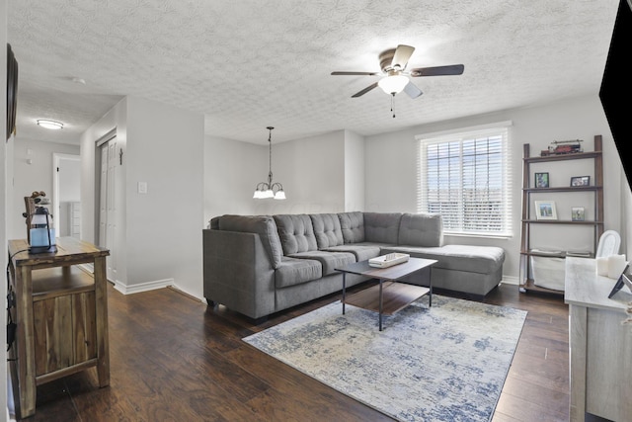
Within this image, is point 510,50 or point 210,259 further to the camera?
point 210,259

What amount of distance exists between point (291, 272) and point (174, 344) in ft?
3.63

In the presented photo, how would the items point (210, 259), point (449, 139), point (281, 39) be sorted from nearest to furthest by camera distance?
point (281, 39) → point (210, 259) → point (449, 139)

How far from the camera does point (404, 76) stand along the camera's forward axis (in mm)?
2416

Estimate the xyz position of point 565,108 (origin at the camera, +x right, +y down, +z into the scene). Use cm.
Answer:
(306, -126, 367)

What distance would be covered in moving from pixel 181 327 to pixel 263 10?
2.55m

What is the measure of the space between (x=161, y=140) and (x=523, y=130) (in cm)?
476

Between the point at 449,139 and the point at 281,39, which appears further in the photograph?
the point at 449,139

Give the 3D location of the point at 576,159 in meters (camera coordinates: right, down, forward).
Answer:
(3.12, -0.62, 3.59)

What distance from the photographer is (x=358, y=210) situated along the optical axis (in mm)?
5531

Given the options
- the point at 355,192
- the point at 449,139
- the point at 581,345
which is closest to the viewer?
the point at 581,345

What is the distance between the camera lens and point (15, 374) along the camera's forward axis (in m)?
1.81

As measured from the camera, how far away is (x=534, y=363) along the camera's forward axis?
2.01m

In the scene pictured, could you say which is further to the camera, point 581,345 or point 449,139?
point 449,139

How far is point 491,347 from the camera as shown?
87.2 inches

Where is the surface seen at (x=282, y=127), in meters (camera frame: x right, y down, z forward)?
(-0.57, -1.42, 5.12)

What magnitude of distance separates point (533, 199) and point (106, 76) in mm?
5172

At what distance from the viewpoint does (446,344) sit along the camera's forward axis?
226 cm

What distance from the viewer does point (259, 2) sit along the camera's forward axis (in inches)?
76.3

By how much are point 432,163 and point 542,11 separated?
114 inches

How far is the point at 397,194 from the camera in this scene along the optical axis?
5195 mm

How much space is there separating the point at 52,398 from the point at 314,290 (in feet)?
6.84

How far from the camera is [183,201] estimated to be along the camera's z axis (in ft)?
13.3
